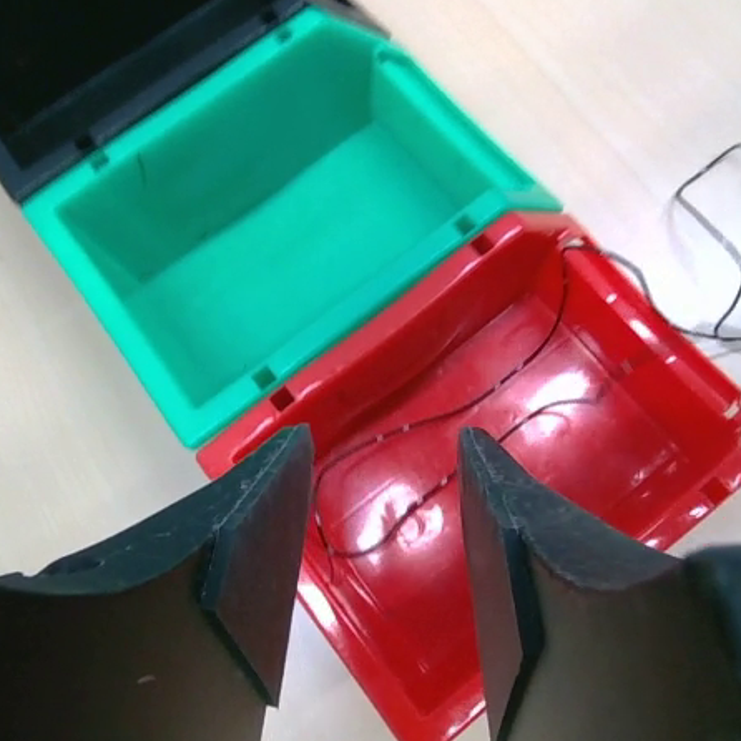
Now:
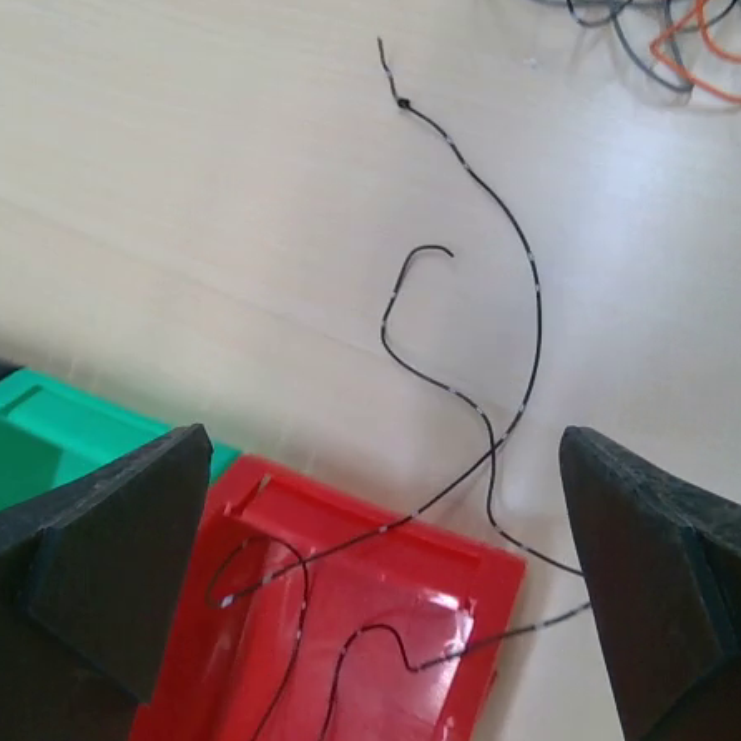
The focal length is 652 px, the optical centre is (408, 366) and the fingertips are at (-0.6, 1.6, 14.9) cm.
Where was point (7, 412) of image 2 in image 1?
[382, 60]
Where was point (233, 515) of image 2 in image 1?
[559, 243]
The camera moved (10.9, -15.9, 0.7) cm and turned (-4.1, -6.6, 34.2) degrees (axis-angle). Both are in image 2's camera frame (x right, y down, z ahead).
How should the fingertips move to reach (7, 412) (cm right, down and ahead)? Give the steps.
In image 1: (382, 60)
Lens distortion: small
Corrected for the turn = (382, 60) rotated by (4.1, 6.6, -34.2) degrees = (268, 56)
Disparity in y = 56 − 412 = -356 px
Pixels from centre = 56 − 366 = -310 px
Depth = (focal length × move down − pixels from centre × move ahead) / disparity = (652 × (-15.9) − (-310) × 0.7) / (-356) = (-10366.8 − (-217)) / (-356) = -10149.8 / (-356) = 28.5 cm
Right of the camera ≈ -17.8 cm
Down from the camera ≈ 2.1 cm
From the fingertips = (right, down, depth) − fingertips = (-17.8, 2.1, 28.5) − (-0.6, 1.6, 14.9) = (-17.2, 0.5, 13.6) cm
Would closing now pinch that exact spot? no
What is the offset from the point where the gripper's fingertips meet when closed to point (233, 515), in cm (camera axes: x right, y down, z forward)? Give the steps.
In image 1: (559, 243)
Lens distortion: small
Corrected for the turn = (559, 243) rotated by (4.1, 6.6, -34.2) degrees = (525, 103)
Disparity in y = 103 − 515 = -412 px
Pixels from centre = 103 − 366 = -263 px
Depth = (focal length × move down − pixels from centre × move ahead) / disparity = (652 × (-15.9) − (-263) × 0.7) / (-412) = (-10366.8 − (-184.1)) / (-412) = -10182.7 / (-412) = 24.7 cm
Right of the camera = (x − centre x) × depth / focal length = (233 − 408) × 24.7 / 652 = -6.6 cm
Down from the camera = (y − centre y) × depth / focal length = (515 − 366) × 24.7 / 652 = 5.6 cm
From the fingertips = (right, down, depth) − fingertips = (-6.6, 5.6, 24.7) − (-0.6, 1.6, 14.9) = (-6.0, 4.0, 9.8) cm
Would closing now pinch that exact spot? no
